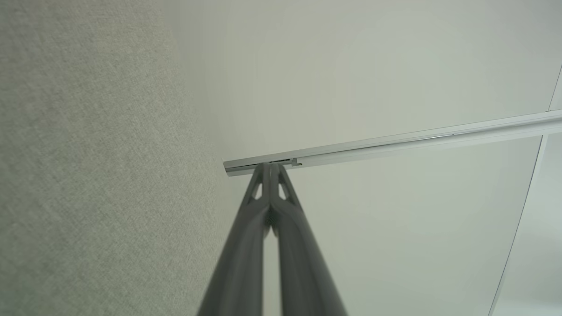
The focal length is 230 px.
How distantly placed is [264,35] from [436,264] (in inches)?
41.32

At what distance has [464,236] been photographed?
84.7 cm

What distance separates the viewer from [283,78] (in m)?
0.640

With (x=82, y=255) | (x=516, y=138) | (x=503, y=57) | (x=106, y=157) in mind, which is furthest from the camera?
(x=516, y=138)

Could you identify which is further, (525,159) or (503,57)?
(525,159)

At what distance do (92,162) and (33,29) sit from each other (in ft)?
0.306

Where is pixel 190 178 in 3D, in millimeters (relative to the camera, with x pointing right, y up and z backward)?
(-116, -25, -296)

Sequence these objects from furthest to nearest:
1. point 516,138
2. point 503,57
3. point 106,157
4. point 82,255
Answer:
point 516,138 → point 503,57 → point 106,157 → point 82,255

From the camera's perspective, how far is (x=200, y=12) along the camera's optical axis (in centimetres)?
56.8

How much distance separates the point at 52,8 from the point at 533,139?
3.536ft

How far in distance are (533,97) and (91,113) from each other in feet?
3.276

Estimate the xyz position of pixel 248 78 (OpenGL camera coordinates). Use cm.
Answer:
(-9.0, 22.7, -64.2)

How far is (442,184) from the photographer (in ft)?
2.540

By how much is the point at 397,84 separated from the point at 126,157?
2.207 ft

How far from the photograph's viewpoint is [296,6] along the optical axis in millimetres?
553

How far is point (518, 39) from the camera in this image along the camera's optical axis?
57.0cm

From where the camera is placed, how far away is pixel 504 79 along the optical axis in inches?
24.30

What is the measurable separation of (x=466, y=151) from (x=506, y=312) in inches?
33.33

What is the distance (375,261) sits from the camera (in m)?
0.950

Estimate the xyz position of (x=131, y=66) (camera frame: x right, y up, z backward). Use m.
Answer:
(-0.148, 0.092, -0.220)

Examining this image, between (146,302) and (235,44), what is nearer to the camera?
(146,302)

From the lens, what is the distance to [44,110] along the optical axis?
0.440ft

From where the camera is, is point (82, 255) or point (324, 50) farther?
point (324, 50)
